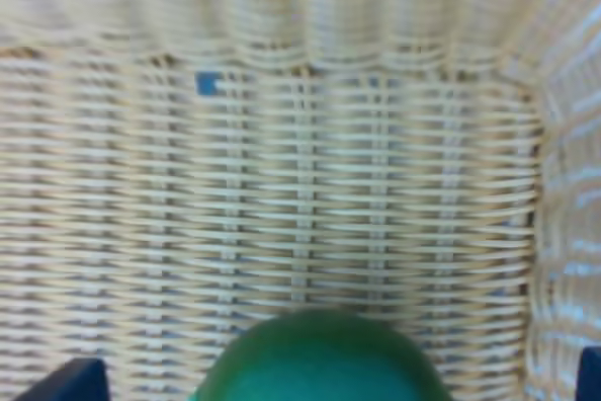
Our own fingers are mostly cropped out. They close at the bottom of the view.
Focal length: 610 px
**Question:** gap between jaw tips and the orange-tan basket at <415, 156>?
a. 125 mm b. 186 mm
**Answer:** a

